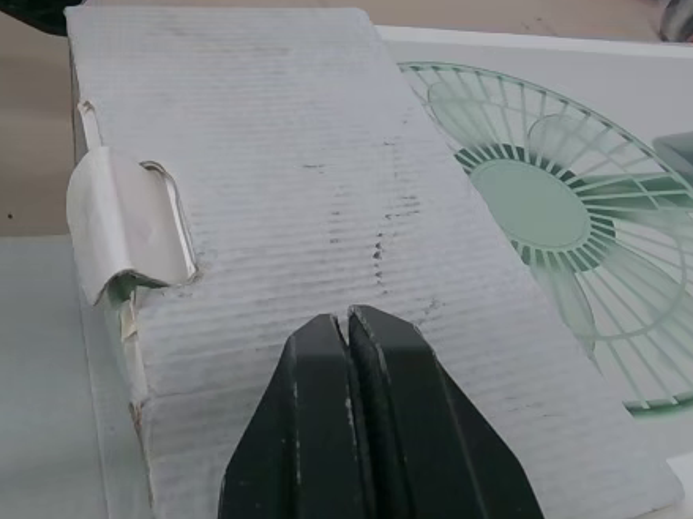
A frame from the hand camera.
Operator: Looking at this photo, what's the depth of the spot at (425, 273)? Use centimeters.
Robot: 12.1 cm
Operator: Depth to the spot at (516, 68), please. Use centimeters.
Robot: 19.1 cm
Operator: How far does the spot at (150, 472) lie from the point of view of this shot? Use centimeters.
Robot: 8.5 cm
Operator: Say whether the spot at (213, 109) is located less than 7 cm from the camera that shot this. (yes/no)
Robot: no
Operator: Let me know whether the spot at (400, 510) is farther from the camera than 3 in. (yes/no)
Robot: no
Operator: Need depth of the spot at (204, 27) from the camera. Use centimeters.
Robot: 15.6 cm
